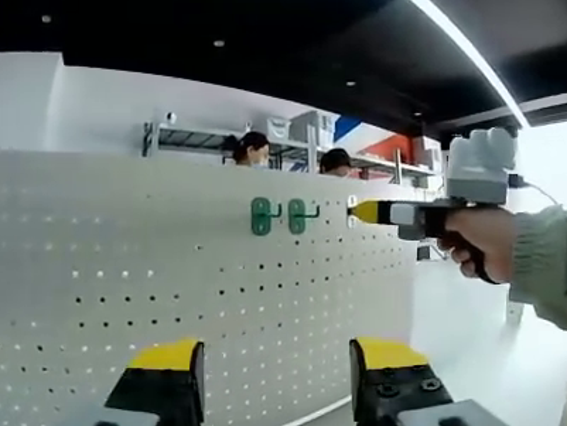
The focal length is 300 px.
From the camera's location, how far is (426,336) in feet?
2.216

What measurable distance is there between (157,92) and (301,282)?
2833 mm

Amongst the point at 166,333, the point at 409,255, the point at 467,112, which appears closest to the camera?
the point at 166,333

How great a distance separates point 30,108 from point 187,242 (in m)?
2.611

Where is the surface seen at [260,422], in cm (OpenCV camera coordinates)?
(-2.8, 28.6, 33.6)

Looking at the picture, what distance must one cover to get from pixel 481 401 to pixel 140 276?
0.537 metres

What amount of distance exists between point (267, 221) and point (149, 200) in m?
0.138

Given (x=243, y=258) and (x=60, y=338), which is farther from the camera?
(x=243, y=258)

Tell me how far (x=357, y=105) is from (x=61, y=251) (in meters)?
4.165

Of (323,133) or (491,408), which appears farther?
(323,133)

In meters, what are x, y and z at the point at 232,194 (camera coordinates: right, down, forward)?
(-0.056, -0.020, 0.325)

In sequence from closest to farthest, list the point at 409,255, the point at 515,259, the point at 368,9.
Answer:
the point at 515,259 < the point at 409,255 < the point at 368,9

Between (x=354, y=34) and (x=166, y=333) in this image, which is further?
(x=354, y=34)

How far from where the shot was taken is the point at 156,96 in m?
2.576

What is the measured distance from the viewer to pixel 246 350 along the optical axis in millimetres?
329

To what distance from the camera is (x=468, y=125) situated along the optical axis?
4.581 meters

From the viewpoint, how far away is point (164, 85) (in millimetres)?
2620

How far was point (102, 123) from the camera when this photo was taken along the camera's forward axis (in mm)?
2293

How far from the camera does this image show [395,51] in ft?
9.286

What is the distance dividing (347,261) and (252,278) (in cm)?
15.5

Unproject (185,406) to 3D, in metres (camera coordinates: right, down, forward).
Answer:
(-0.026, 0.052, 0.065)

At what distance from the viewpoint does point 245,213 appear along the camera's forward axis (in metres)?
0.334

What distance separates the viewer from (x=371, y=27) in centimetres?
246.3
